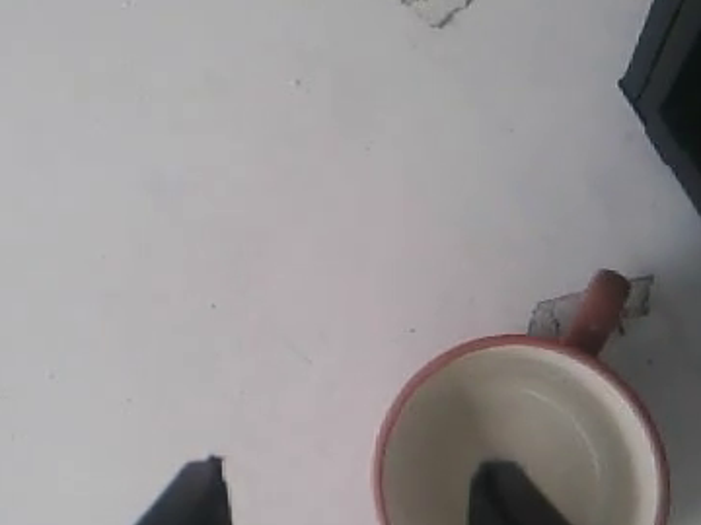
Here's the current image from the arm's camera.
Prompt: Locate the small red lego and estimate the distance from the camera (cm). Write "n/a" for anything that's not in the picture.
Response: n/a

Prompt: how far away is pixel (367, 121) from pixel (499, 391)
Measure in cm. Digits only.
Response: 12.3

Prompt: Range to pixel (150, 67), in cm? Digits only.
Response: 41.6

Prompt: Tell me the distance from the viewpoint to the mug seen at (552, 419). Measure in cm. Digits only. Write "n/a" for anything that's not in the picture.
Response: 35.5

